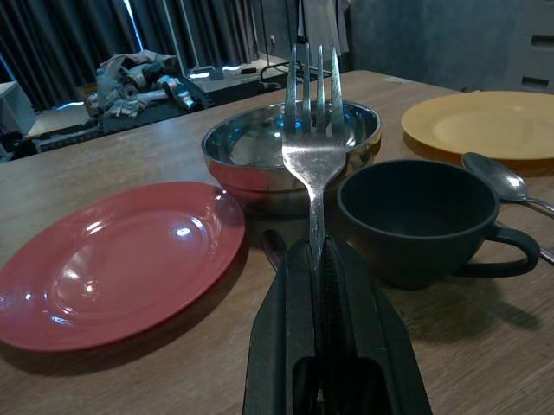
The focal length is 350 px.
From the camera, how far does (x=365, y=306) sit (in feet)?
0.24

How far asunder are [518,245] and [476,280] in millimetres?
50

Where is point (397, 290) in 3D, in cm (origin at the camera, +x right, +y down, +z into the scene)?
(8.2, 6.0, 23.8)

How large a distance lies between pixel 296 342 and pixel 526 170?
14.45 inches

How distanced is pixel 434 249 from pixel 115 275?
9.48 inches

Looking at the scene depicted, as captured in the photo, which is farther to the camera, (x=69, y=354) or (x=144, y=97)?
(x=144, y=97)

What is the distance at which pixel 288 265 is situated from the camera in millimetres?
87

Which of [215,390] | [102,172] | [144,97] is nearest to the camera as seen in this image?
[215,390]

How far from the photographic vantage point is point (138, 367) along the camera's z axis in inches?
8.55

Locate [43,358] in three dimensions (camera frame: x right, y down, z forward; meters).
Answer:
(-0.155, 0.104, 0.235)

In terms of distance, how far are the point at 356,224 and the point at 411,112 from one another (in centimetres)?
32.3

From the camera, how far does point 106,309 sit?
25.5 centimetres

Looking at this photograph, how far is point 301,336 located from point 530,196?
318mm

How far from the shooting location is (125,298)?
0.860 feet

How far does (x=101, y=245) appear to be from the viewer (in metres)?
0.33

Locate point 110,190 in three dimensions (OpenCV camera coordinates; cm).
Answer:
(-20.6, -1.5, 43.8)

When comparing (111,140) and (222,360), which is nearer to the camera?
(222,360)

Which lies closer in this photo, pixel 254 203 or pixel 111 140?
pixel 254 203

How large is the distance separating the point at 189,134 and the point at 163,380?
43.6cm

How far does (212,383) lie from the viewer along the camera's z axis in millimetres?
201

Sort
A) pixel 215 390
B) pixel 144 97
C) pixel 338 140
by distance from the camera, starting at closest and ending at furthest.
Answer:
pixel 338 140 < pixel 215 390 < pixel 144 97

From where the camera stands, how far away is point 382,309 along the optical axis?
0.248 feet

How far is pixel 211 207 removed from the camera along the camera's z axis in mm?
340
